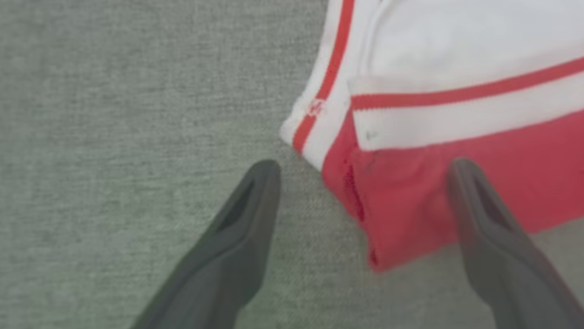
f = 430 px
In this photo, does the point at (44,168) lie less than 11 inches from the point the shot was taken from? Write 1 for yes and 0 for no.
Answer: 1
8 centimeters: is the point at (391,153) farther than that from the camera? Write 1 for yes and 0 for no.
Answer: 1
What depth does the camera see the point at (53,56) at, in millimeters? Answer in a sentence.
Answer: From the viewpoint of this photo, the point at (53,56) is 148 millimeters away.
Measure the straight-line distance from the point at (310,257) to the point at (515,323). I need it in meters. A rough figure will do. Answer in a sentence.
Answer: Going straight from the point at (310,257) to the point at (515,323) covers 0.06 meters.
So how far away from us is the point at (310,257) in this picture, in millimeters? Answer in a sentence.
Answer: From where the picture was taken, the point at (310,257) is about 120 millimeters away.
